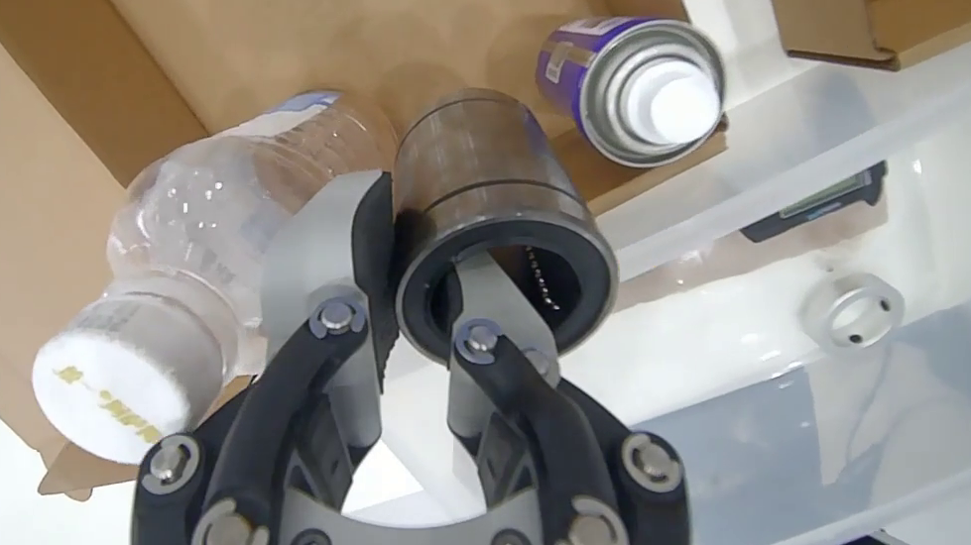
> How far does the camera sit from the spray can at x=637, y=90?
Looks like 0.127 m.
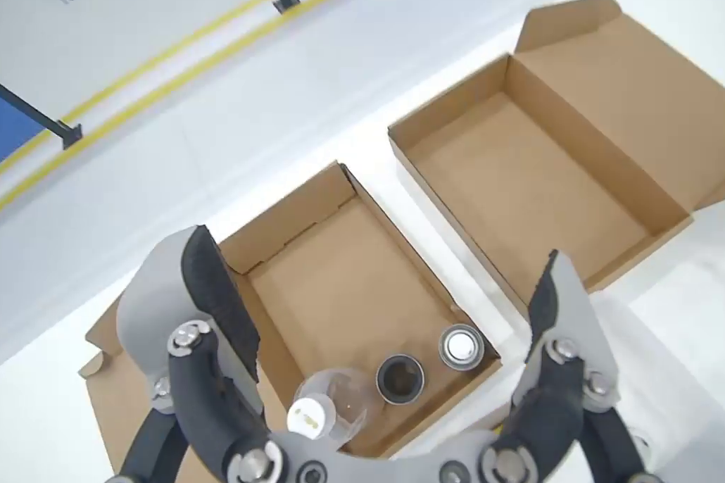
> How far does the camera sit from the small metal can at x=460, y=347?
Looks like 0.319 m.
